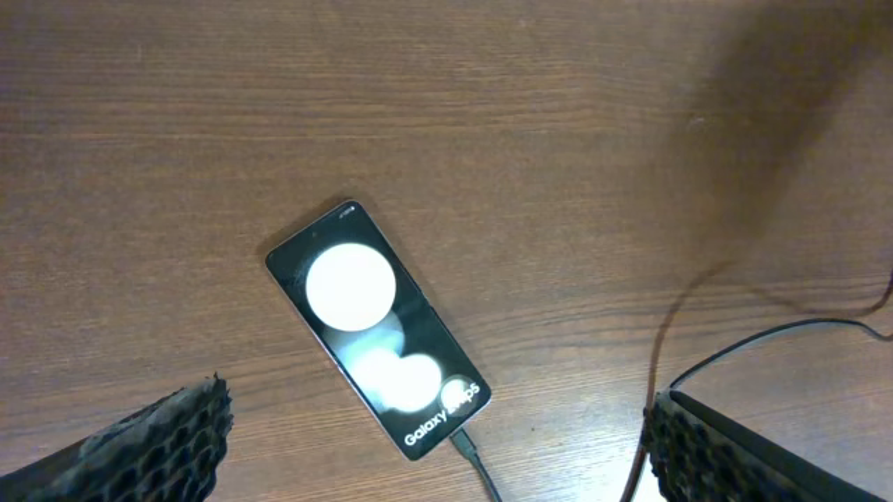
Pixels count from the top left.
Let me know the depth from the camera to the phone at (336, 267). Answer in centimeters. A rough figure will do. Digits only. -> 29
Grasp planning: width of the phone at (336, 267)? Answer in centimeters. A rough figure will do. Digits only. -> 7
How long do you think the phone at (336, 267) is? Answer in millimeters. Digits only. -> 163
